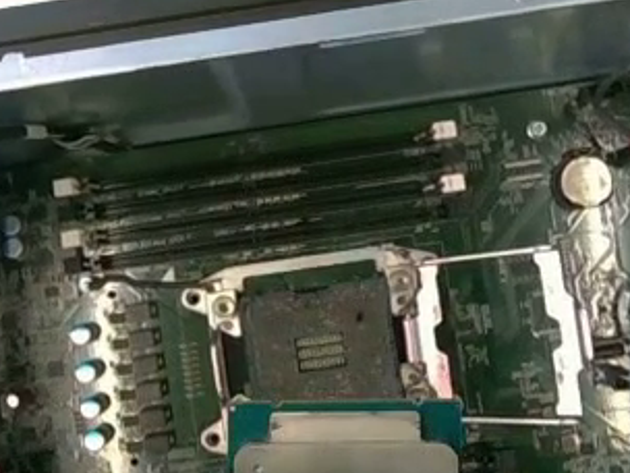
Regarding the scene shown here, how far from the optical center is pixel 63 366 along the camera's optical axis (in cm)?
32.5

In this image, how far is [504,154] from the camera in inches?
12.98

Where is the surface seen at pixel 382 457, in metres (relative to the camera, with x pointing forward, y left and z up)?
(0.162, -0.013, -0.043)

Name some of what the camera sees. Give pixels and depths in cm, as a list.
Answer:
- cpu cover (498, 337): 32.8 cm

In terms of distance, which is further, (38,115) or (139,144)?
(139,144)

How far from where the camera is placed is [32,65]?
0.181 metres

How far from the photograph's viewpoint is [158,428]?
322 millimetres

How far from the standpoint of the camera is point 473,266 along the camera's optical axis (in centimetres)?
32.8

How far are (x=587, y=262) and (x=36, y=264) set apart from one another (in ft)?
0.719

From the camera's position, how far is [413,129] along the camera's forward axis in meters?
0.328

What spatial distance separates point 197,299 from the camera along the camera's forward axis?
1.071ft

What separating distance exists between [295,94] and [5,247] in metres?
0.133

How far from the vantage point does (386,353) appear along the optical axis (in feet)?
1.061

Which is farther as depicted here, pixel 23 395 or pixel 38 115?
pixel 23 395

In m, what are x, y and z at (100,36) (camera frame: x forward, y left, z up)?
(0.181, 0.048, 0.045)

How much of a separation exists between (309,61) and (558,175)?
0.449 feet

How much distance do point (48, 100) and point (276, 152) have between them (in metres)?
0.103

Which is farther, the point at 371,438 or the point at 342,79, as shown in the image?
the point at 342,79
